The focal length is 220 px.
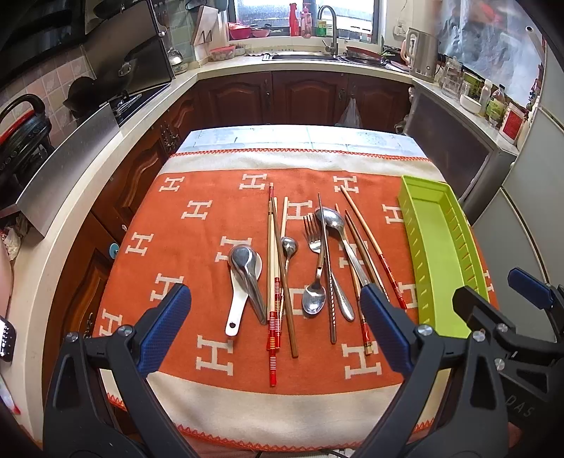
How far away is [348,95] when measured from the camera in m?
0.90

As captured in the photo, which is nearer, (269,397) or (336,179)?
(269,397)

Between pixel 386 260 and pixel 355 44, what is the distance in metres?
1.55

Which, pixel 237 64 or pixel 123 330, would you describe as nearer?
pixel 123 330

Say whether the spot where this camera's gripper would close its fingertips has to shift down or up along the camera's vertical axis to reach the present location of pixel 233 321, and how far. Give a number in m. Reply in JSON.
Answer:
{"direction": "down", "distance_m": 0.076}

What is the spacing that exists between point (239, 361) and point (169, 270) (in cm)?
16.6

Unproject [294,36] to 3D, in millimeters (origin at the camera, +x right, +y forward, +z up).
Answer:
(124, 1041, 1224)

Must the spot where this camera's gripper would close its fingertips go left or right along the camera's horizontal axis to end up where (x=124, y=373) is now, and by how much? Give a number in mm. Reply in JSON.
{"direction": "left", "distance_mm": 47}

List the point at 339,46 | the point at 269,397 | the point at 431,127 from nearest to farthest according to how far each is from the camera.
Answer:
the point at 269,397, the point at 431,127, the point at 339,46

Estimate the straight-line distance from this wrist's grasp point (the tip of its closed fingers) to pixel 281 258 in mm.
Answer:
161

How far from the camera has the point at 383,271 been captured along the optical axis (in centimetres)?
27.8

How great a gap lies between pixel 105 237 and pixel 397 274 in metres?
0.55

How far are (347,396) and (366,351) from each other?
0.06 meters

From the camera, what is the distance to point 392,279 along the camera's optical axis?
264 mm

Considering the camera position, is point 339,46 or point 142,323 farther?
point 339,46

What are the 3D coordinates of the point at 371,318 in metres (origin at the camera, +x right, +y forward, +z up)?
(0.044, 0.087, -0.045)

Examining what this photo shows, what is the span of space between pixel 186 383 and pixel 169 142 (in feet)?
2.30

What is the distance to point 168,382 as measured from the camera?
0.19m

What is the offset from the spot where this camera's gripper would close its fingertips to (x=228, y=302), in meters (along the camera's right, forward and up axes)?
(-0.060, 0.131, -0.069)

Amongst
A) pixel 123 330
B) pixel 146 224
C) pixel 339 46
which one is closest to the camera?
pixel 123 330

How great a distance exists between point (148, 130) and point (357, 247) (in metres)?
0.61

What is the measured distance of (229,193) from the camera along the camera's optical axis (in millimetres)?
386

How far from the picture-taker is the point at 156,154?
1.918ft

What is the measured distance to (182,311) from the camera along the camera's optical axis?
0.10 meters

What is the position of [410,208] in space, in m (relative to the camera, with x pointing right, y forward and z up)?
(0.215, 0.302, 0.023)

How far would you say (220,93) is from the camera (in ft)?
2.90

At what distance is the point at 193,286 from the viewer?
275 mm
